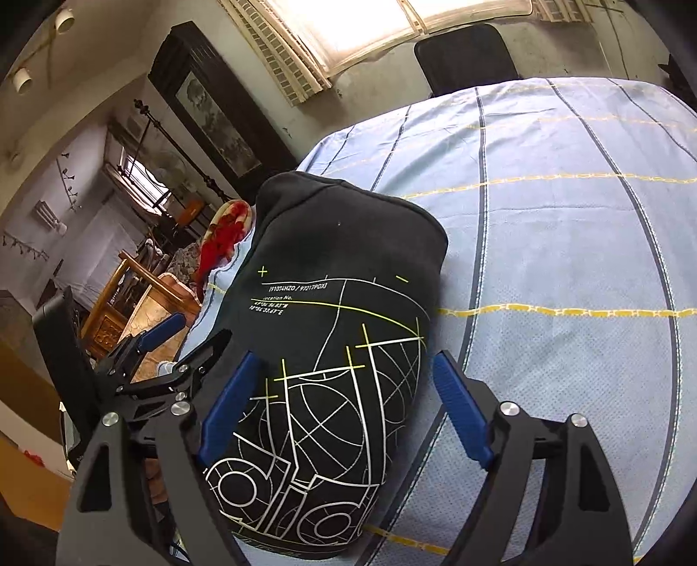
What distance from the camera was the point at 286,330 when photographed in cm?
12.7

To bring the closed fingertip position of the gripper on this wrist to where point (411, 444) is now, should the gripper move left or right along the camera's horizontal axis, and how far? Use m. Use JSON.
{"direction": "right", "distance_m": 0.037}

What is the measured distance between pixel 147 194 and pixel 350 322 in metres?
3.656

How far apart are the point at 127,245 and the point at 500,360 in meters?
4.836

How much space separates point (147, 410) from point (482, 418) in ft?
0.552

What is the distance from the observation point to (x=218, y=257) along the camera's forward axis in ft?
4.477

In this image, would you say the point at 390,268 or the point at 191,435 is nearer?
the point at 191,435

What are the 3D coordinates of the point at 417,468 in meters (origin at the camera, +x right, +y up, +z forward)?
(0.041, -0.104, 0.122)

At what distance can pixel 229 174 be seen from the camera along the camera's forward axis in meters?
1.742

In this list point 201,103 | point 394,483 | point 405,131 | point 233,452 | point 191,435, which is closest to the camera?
point 191,435

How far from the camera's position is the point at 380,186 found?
350 mm

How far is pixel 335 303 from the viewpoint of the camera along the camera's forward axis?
12.8cm

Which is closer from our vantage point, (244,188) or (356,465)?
(356,465)

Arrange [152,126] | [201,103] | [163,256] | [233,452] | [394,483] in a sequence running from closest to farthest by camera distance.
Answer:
[233,452] < [394,483] < [201,103] < [152,126] < [163,256]

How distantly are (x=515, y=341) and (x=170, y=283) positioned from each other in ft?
3.025

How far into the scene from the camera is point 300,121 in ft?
4.580

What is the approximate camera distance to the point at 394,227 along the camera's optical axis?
150 millimetres

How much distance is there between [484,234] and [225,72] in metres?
1.761

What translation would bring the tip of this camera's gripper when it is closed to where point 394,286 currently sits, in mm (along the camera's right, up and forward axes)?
(23, 36, 3)

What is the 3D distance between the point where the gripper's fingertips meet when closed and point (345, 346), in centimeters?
1.6

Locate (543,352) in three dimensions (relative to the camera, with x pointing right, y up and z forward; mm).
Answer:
(116, -40, 122)

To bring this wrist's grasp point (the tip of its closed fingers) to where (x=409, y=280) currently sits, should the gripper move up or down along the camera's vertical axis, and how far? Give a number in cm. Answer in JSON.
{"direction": "up", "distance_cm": 3.9}

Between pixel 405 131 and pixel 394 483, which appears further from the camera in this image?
pixel 405 131

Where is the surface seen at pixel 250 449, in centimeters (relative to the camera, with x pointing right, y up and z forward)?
(-4.1, -7.0, 9.4)

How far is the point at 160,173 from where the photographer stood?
1998 millimetres

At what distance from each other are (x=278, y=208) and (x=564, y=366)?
0.680 ft

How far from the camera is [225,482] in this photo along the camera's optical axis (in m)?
0.084
